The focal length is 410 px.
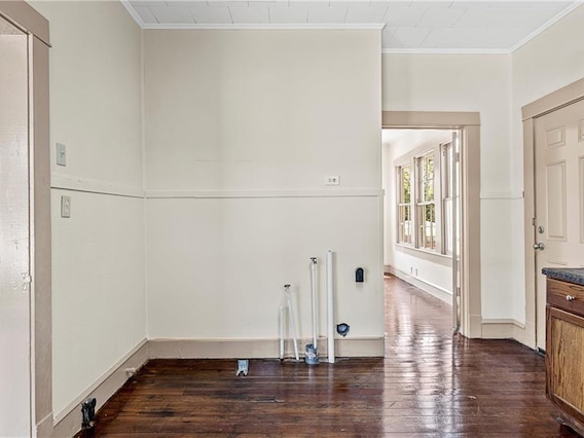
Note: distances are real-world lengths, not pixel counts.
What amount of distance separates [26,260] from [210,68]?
7.16 feet

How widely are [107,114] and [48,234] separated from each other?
108 cm

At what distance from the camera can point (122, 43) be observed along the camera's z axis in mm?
3034

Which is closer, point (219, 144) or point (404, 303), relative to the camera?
point (219, 144)

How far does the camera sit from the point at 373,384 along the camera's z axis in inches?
114

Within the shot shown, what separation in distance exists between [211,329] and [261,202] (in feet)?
3.79

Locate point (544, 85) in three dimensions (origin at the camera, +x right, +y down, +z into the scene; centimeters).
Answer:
(211, -111, 344)

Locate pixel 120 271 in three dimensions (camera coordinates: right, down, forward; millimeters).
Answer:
(-1227, 379, 2956)

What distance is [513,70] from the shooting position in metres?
3.86

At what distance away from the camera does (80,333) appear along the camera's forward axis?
236cm

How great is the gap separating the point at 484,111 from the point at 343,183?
1.64m

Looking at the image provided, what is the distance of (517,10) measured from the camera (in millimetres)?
3171

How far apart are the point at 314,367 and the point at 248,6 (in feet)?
9.23

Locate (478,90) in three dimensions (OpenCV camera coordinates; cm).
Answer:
(177, -122, 391)

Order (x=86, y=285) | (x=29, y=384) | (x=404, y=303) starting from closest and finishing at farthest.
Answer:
(x=29, y=384) → (x=86, y=285) → (x=404, y=303)

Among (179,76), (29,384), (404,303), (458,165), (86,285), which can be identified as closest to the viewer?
(29,384)

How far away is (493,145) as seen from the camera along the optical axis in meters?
3.92

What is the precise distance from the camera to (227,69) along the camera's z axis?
11.3 ft

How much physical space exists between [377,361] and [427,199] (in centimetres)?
431

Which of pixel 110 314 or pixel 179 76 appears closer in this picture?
pixel 110 314

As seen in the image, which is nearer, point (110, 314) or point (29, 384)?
point (29, 384)

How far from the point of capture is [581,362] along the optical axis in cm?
208

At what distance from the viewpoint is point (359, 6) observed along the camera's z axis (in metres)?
3.10
